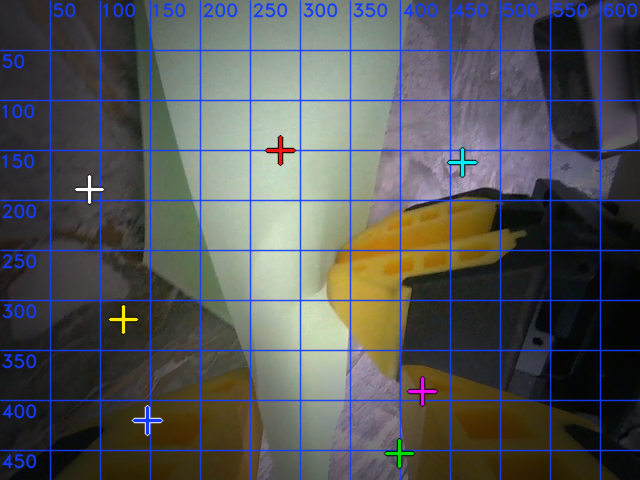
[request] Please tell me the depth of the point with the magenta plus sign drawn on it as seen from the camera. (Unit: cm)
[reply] 7.5
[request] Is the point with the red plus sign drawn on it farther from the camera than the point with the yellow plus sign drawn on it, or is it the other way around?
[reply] point with the red plus sign drawn on it
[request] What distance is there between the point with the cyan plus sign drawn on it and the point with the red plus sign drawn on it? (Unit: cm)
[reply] 16.4
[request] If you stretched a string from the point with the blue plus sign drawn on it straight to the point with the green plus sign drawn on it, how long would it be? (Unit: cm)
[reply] 30.8
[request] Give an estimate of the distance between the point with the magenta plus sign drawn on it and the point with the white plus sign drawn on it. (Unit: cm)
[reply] 7.4
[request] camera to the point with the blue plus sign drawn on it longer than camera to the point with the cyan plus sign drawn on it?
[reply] No
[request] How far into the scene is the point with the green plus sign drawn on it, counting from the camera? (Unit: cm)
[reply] 32.3
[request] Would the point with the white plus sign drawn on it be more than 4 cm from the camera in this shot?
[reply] Yes
